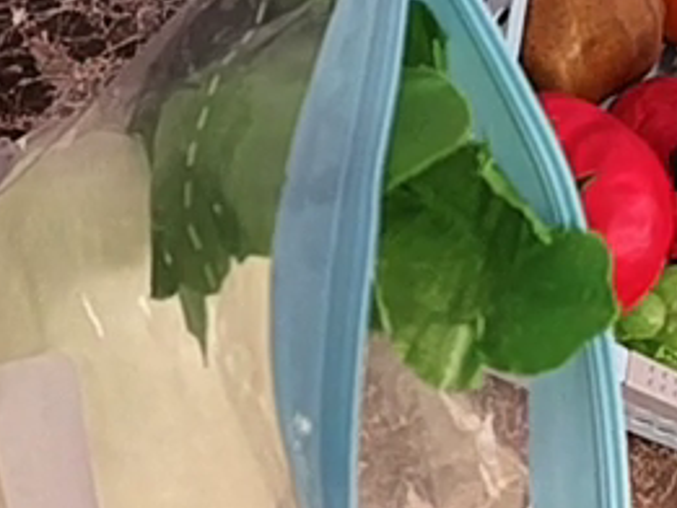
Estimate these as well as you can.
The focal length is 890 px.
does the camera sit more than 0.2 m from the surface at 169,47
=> yep
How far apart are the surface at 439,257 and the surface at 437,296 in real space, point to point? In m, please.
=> ~0.005 m
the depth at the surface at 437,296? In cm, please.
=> Depth: 10.5 cm.
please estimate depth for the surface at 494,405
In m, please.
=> Estimated at 0.324 m.
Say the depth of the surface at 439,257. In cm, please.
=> About 10.4 cm from the camera.
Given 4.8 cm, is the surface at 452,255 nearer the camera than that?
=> nope
